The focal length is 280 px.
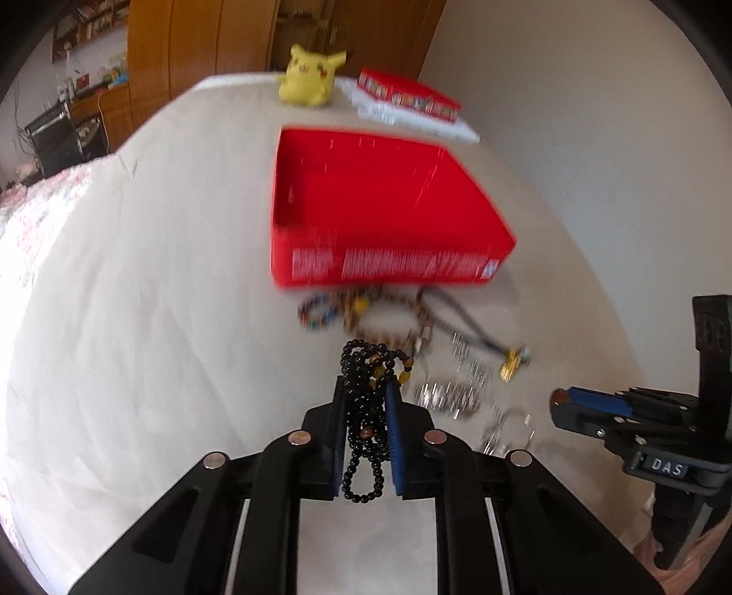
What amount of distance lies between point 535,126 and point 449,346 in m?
1.389

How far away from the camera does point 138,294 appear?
0.209 metres

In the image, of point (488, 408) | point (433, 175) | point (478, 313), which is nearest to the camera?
point (488, 408)

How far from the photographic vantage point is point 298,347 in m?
0.226

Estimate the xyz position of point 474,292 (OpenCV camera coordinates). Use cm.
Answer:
(12.5, -2.2, 30.8)

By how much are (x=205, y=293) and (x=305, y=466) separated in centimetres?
21.8

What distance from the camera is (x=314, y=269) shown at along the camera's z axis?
242 millimetres

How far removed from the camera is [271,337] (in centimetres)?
22.4

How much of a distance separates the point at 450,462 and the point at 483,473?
0.039ft

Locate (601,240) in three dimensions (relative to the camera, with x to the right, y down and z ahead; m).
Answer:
(0.922, -0.280, 0.788)

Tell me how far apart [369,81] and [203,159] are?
55.5 centimetres

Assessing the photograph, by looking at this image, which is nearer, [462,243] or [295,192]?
[462,243]

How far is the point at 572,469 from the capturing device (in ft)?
0.684

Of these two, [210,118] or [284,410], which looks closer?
[284,410]

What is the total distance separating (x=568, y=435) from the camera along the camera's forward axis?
9.10 inches

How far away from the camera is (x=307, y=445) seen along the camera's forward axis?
2.75 inches

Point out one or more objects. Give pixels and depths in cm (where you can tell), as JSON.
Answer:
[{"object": "open red tin box", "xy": [389, 270], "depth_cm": 26.4}, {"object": "yellow plush toy", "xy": [309, 78], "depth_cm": 45.3}, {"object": "black bead necklace", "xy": [368, 412]}, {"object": "flat red package", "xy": [407, 99], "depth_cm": 56.9}]

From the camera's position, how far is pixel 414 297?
28.2 cm
